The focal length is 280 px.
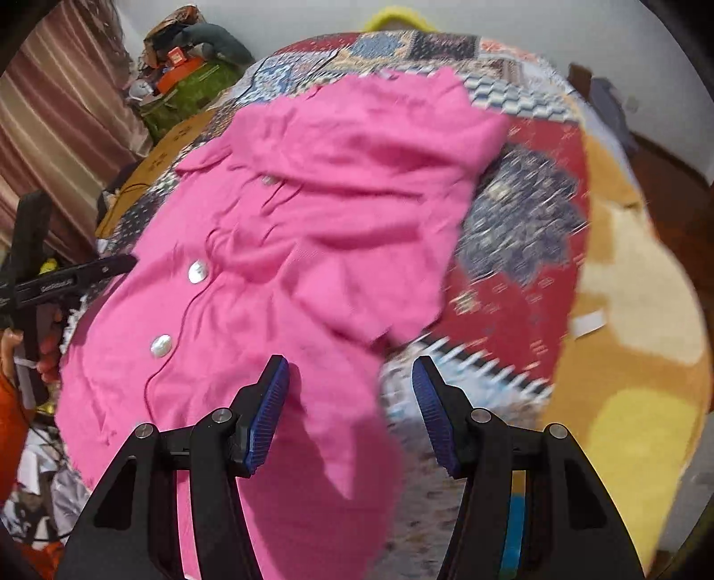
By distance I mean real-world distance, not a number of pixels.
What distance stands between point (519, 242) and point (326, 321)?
0.117 m

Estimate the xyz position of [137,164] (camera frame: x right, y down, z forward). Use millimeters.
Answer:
(-934, -582, 844)

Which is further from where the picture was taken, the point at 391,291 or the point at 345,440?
the point at 391,291

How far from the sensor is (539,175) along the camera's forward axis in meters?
0.134

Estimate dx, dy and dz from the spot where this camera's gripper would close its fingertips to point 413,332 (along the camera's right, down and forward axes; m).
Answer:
(0.030, -0.019, 0.003)

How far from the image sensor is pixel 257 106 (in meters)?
0.221

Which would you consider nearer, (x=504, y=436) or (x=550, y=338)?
(x=504, y=436)

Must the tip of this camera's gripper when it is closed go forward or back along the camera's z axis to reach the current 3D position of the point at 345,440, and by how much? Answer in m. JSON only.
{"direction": "back", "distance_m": 0.030}

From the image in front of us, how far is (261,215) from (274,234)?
30 millimetres

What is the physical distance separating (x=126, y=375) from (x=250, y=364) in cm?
9.7

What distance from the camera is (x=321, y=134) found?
7.42 inches

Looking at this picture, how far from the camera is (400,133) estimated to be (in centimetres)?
16.4

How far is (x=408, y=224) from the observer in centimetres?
14.6

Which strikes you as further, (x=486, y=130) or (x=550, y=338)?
(x=486, y=130)

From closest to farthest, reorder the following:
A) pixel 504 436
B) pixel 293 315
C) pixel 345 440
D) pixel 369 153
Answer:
pixel 504 436
pixel 345 440
pixel 293 315
pixel 369 153

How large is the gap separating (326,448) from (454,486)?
0.066 m

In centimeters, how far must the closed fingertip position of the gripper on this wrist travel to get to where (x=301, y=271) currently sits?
5.7

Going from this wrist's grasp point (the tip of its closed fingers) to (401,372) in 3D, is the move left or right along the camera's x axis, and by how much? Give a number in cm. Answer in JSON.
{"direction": "right", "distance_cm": 2.4}

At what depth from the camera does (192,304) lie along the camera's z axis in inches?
6.00

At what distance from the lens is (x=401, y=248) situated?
14.8 cm

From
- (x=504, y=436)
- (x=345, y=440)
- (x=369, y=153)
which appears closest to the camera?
(x=504, y=436)

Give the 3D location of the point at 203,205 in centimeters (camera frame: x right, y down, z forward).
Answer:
(-12.6, -7.8, 20.7)

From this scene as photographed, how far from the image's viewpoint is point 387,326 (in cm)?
13.1

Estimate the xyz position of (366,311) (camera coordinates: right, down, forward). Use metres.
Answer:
(0.008, 0.007, 0.133)

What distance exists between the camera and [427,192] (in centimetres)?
15.0

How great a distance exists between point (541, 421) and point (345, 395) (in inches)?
4.04

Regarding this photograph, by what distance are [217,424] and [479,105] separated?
28.5 cm
